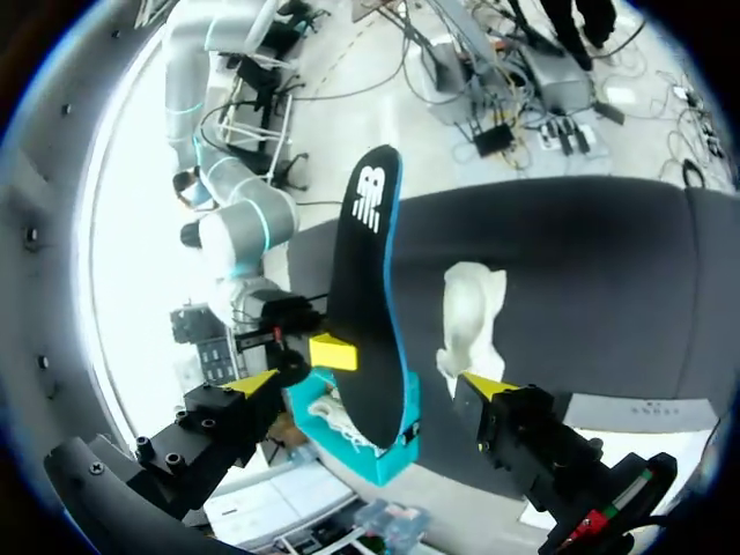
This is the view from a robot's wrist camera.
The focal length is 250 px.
Question: Depth comparison between the spot at pixel 542,164 and the spot at pixel 377,394: which is farther?
Answer: the spot at pixel 542,164

Question: Let me know how far beyond the spot at pixel 496,221 the spot at pixel 190,294 sits along the viewing direction. Answer in millimetres. No need to be exact. Spell it out.
Answer: one thousand nine hundred eleven millimetres

Question: depth from camera for the spot at pixel 296,137
Answer in millimetres. No need to be exact. Spell it out.
Answer: two thousand two hundred sixty-seven millimetres

